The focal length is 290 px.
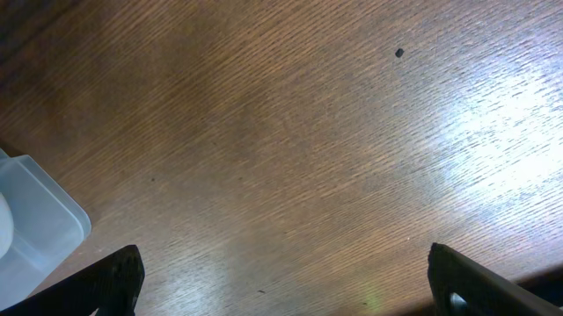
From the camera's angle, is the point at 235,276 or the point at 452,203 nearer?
the point at 452,203

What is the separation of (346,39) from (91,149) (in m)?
0.184

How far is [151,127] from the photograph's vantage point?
189 millimetres

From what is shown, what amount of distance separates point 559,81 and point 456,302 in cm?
15.9

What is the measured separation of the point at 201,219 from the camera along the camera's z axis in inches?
8.25

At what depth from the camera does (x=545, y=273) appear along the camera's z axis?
0.654 ft

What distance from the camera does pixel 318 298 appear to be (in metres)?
0.225

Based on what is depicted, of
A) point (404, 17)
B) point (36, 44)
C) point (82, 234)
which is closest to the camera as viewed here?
point (404, 17)

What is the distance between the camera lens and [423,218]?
0.193 meters

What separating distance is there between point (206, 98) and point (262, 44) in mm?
48

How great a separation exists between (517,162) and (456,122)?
48 millimetres

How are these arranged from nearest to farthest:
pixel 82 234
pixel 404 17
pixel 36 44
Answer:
pixel 404 17, pixel 36 44, pixel 82 234

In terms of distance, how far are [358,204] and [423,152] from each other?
0.054 meters

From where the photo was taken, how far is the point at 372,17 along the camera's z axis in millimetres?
156

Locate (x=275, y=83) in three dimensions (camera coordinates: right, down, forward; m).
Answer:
(-0.002, -0.044, 0.172)

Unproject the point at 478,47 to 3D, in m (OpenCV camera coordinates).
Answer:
(0.110, -0.060, 0.156)

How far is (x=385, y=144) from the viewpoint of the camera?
0.587 feet

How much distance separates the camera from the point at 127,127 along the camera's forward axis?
0.191 metres

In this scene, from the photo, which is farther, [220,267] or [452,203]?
[220,267]

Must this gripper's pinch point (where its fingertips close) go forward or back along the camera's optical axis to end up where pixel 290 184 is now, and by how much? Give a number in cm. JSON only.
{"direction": "forward", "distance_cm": 9.9}

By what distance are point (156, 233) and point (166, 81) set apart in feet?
0.382

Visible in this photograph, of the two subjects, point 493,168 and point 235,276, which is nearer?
point 493,168

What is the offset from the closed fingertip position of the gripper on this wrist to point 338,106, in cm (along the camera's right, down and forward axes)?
(3.6, -6.6, 7.9)

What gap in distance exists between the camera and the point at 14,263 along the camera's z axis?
0.787ft

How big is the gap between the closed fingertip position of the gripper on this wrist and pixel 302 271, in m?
0.135

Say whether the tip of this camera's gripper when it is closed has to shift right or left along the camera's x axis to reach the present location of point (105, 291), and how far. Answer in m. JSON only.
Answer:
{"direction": "left", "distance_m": 0.048}

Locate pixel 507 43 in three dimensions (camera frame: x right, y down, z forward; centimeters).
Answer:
(12.4, -6.2, 15.4)
